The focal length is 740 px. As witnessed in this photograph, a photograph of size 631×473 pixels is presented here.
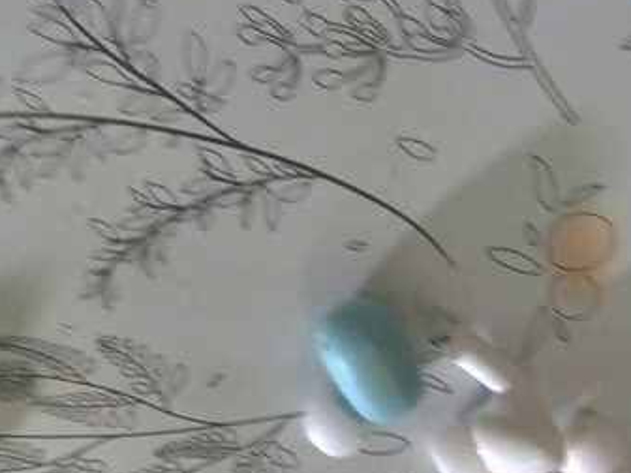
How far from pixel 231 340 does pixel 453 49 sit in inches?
2.48

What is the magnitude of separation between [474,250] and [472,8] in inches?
1.64

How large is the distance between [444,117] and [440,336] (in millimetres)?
39

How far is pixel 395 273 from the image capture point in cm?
13.1

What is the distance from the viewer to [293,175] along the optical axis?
126 mm

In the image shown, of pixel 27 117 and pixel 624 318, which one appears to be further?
pixel 624 318

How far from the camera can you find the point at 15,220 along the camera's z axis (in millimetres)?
119

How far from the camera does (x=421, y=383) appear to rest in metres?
0.125

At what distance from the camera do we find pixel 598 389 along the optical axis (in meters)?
0.141

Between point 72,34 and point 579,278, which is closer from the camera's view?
point 72,34

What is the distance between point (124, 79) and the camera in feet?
0.390

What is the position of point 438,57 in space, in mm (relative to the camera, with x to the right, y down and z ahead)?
(21, -30, 127)

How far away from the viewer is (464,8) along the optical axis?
0.413 ft

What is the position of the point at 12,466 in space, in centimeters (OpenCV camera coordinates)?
(-5.4, 4.1, 12.6)

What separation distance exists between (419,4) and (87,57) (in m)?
0.056

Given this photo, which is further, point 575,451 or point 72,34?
point 575,451

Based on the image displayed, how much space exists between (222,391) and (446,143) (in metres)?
0.059

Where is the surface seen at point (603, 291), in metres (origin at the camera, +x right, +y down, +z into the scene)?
(0.053, 0.010, 0.138)

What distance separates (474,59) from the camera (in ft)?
0.418

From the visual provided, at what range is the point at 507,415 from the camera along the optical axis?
13.6 centimetres
